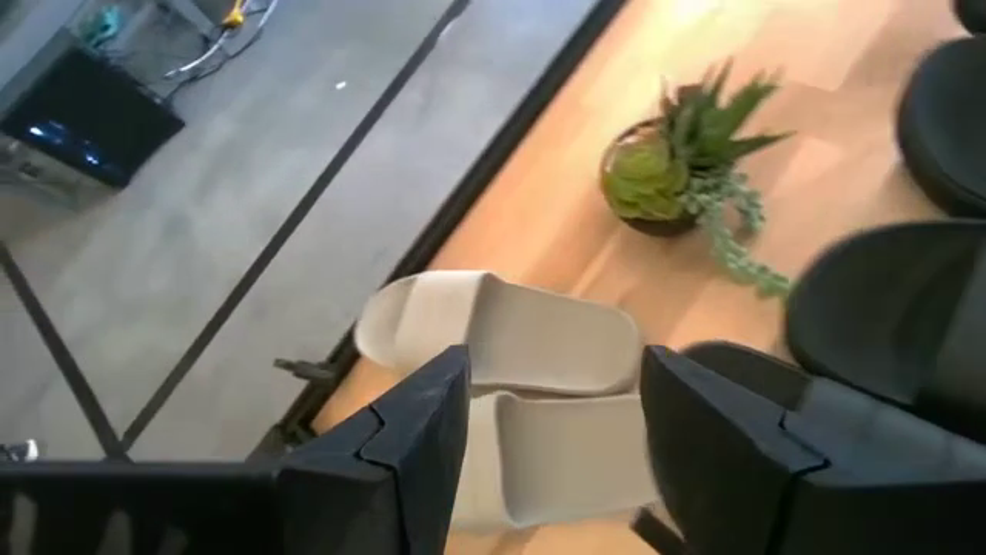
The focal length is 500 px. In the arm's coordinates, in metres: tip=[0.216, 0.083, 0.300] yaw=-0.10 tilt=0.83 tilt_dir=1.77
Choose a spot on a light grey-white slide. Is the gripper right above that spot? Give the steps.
Light grey-white slide: at (556, 344)
Going straight down, the gripper lands at: (638, 472)
Error right in the image ≈ -0.054 m
Error up in the image ≈ 0.102 m
Image right, in the arm's axes = (cos(yaw), sin(yaw)) = (cos(-0.10), sin(-0.10)) = (0.995, -0.100)
Image up, in the arm's axes = (-sin(yaw), cos(yaw)) = (0.100, 0.995)
Move = error right * image right + error up * image up = -0.054 * (0.995, -0.100) + 0.102 * (0.100, 0.995) = (-0.044, 0.107) m
Target = tip + move = (0.216, 0.083) + (-0.044, 0.107) = (0.172, 0.190) m
Distance to move = sqrt((-0.044)^2 + 0.107^2) = 0.116 m
Lined up (within 0.02 m)? 0.116 >= 0.02, so no
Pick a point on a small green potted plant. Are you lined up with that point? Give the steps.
Small green potted plant: at (675, 185)
Going straight down, the gripper lands at: (638, 472)
Error right in the image ≈ 0.056 m
Error up in the image ≈ 0.198 m
Image right, in the arm's axes = (cos(yaw), sin(yaw)) = (cos(-0.10), sin(-0.10)) = (0.995, -0.100)
Image up, in the arm's axes = (-sin(yaw), cos(yaw)) = (0.100, 0.995)
Move = error right * image right + error up * image up = 0.056 * (0.995, -0.100) + 0.198 * (0.100, 0.995) = (0.076, 0.191) m
Target = tip + move = (0.216, 0.083) + (0.076, 0.191) = (0.292, 0.274) m
Distance to move = sqrt(0.076^2 + 0.191^2) = 0.206 m
Lined up (within 0.02 m)? 0.206 >= 0.02, so no
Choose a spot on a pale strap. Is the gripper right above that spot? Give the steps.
Pale strap: at (436, 315)
Going straight down, the gripper lands at: (638, 472)
Error right in the image ≈ -0.150 m
Error up in the image ≈ 0.127 m
Image right, in the arm's axes = (cos(yaw), sin(yaw)) = (cos(-0.10), sin(-0.10)) = (0.995, -0.100)
Image up, in the arm's axes = (-sin(yaw), cos(yaw)) = (0.100, 0.995)
Move = error right * image right + error up * image up = -0.150 * (0.995, -0.100) + 0.127 * (0.100, 0.995) = (-0.137, 0.141) m
Target = tip + move = (0.216, 0.083) + (-0.137, 0.141) = (0.079, 0.224) m
Distance to move = sqrt((-0.137)^2 + 0.141^2) = 0.197 m
Lined up (within 0.02 m)? 0.197 >= 0.02, so no
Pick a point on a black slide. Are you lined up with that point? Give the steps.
Black slide: at (943, 107)
Going straight down, the gripper lands at: (638, 472)
Error right in the image ≈ 0.172 m
Error up in the image ≈ 0.148 m
Image right, in the arm's axes = (cos(yaw), sin(yaw)) = (cos(-0.10), sin(-0.10)) = (0.995, -0.100)
Image up, in the arm's axes = (-sin(yaw), cos(yaw)) = (0.100, 0.995)
Move = error right * image right + error up * image up = 0.172 * (0.995, -0.100) + 0.148 * (0.100, 0.995) = (0.186, 0.130) m
Target = tip + move = (0.216, 0.083) + (0.186, 0.130) = (0.402, 0.213) m
Distance to move = sqrt(0.186^2 + 0.130^2) = 0.227 m
Lined up (within 0.02 m)? 0.227 >= 0.02, so no
